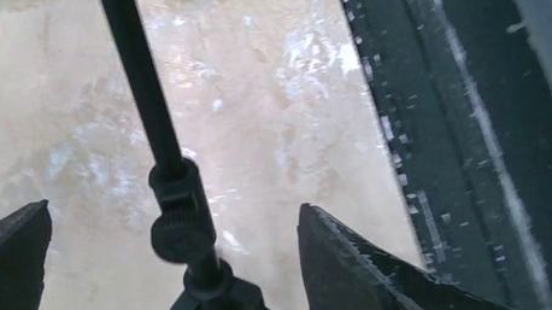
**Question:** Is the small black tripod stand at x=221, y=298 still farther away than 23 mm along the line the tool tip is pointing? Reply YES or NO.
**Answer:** NO

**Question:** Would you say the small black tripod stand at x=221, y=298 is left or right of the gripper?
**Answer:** right

